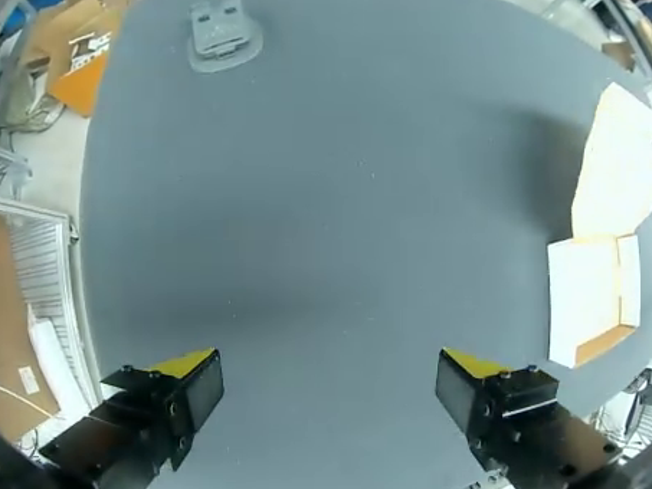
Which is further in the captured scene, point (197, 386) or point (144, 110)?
point (144, 110)

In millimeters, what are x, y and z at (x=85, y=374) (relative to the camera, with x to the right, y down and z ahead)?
(-259, 138, 226)

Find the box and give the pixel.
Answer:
(592,305)

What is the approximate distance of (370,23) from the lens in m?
0.286

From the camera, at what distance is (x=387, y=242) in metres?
0.267

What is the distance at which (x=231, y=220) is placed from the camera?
0.254 metres

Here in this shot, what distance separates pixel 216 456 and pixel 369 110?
37.8cm

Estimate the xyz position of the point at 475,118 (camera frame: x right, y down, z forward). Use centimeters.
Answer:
(16.6, -14.2, 28.8)

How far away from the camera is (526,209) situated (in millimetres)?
286

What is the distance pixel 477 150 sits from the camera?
28.4 cm

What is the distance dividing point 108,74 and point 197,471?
45.9cm

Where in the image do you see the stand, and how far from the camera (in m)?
[225, 32], 0.246 m

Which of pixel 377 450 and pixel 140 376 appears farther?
pixel 377 450

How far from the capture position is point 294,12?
0.278 meters

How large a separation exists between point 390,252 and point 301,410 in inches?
6.57

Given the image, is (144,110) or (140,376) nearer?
(140,376)

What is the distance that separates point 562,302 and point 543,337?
0.048 metres

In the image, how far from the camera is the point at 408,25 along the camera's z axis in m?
0.292

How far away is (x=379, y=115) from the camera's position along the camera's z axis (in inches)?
10.85
